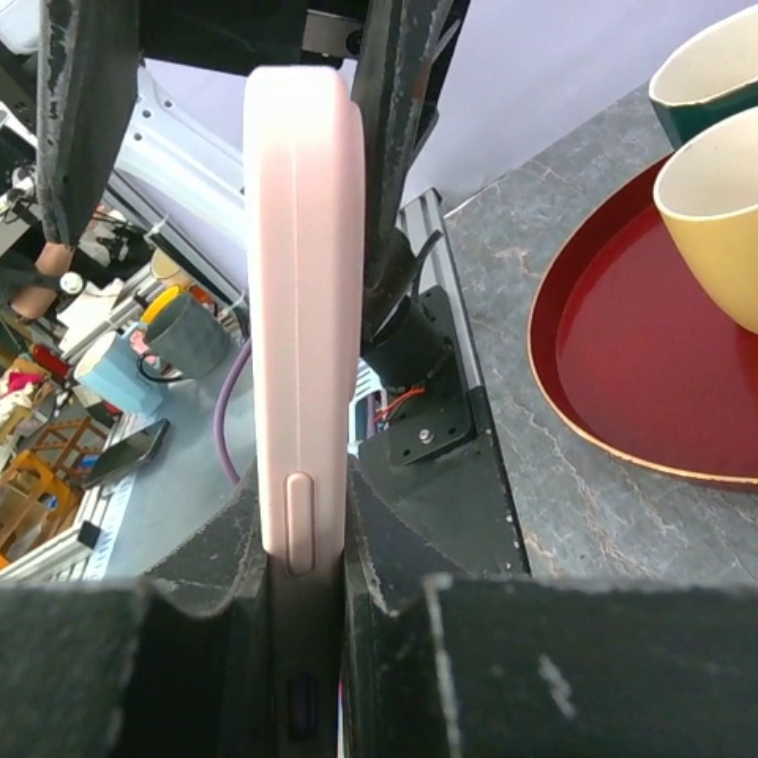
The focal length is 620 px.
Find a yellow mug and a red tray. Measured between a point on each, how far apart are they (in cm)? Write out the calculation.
Yellow mug: at (741, 193), depth ~ 31.8 cm
Red tray: at (643, 367), depth ~ 38.8 cm
Offset across the image ~ 9.0 cm
Depth offset = 38.8 - 31.8 = 7.0 cm
Total distance = sqrt(offset across the image**2 + depth offset**2) = sqrt(9.0**2 + 7.0**2) = 11.4 cm
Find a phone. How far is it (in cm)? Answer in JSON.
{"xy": [141, 446], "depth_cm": 81.4}
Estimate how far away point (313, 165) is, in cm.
6.6
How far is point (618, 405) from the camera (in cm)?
38.1
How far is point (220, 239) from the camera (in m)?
0.782
